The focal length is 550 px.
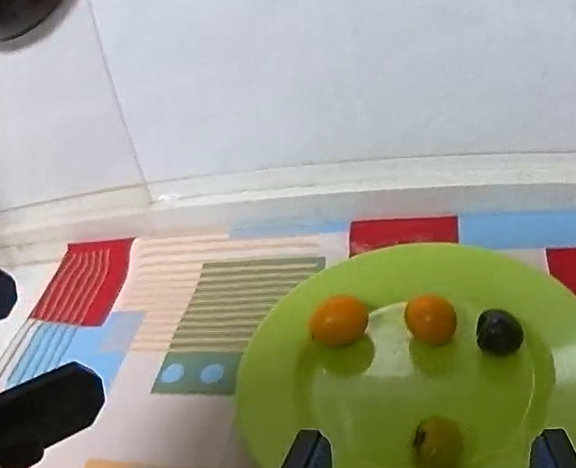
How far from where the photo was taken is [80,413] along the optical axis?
0.125 m

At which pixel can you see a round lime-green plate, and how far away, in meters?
(563, 387), 0.259 meters

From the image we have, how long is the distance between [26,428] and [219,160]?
36.0 cm

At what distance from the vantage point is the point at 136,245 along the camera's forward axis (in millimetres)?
487

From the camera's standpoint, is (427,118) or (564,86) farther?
(427,118)

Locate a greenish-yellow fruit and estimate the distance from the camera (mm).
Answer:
[438, 447], 238 mm

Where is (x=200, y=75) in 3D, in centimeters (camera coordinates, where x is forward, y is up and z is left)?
(41.3, 12.4, 7.2)

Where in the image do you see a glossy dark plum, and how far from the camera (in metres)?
(498, 330), 0.289 metres

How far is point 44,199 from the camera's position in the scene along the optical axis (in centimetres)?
52.5

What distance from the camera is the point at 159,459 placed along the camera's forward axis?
30.8cm

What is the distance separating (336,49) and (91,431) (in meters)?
0.314

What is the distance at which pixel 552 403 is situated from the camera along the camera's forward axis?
10.01 inches

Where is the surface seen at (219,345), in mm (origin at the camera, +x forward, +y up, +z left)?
(376, -76, 50)

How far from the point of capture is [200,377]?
0.355 m

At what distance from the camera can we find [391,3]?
348 millimetres

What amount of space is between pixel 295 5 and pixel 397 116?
11.4cm

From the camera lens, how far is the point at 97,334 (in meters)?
0.423

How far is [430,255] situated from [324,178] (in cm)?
11.5

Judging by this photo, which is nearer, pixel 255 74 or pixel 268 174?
pixel 255 74

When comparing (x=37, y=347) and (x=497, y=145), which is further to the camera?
(x=37, y=347)
